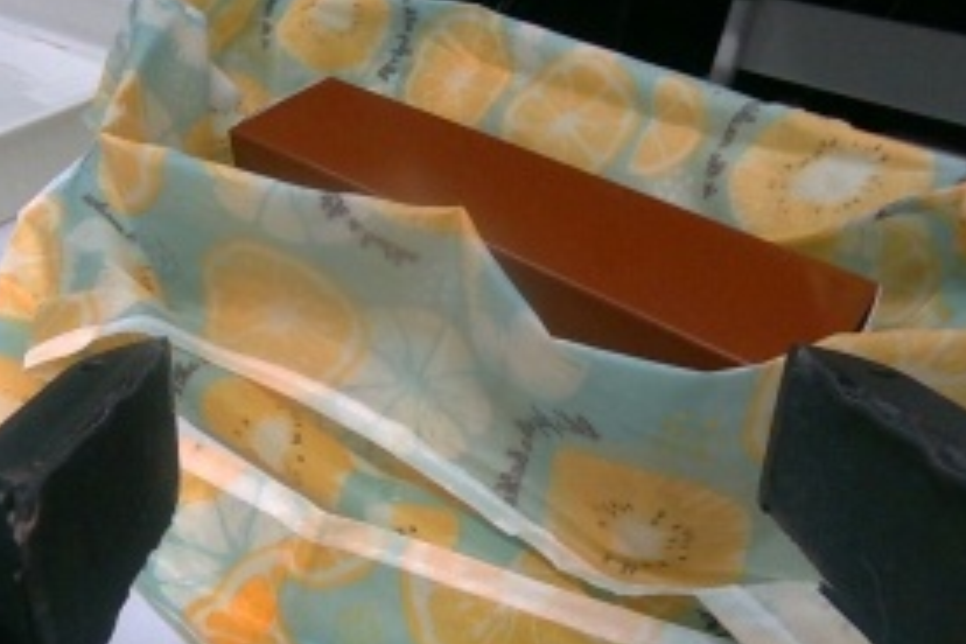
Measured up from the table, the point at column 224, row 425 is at 1.8 centimetres.
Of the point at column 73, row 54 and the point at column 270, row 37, the point at column 73, row 54 is lower.
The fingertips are 8.3 centimetres off the table.
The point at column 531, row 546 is 2.0 centimetres above the table.
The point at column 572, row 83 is 6.5 centimetres above the table.
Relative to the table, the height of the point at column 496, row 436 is 3.0 centimetres.
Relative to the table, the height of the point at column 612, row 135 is 5.8 centimetres.
